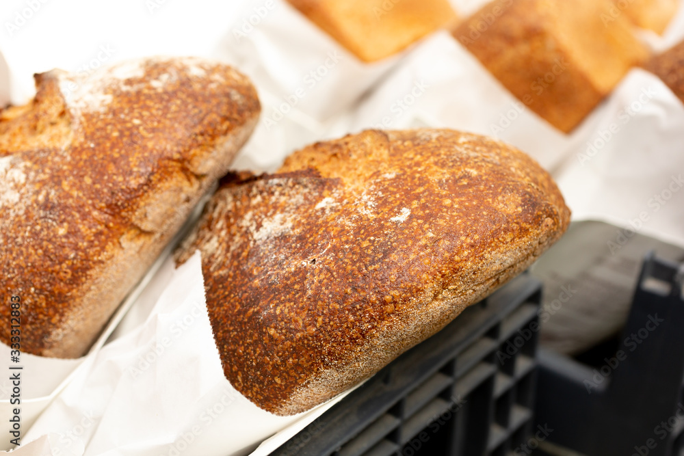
From where this photo was taken, how far away is point (399, 320)?
Answer: Approximately 16.3 in.
From where this photo was taken, how far away is the crusty bread loaf located at (362, 255)?
Answer: Approximately 16.4 in.
From where this photo was taken, how far away is point (615, 381)?
Answer: Approximately 21.7 in.
From where this photo was taken, how far away is point (88, 6)?
Answer: Approximately 24.1 in.
From where this photo was taken, how far away is point (72, 278)?
Answer: Approximately 18.0 in.
Tell me how far it is between the crusty bread loaf located at (362, 255) and point (72, 278).
Answer: Close to 6.5 in.
what is distance between point (399, 320) and point (615, 381)
Answer: Around 8.4 in.
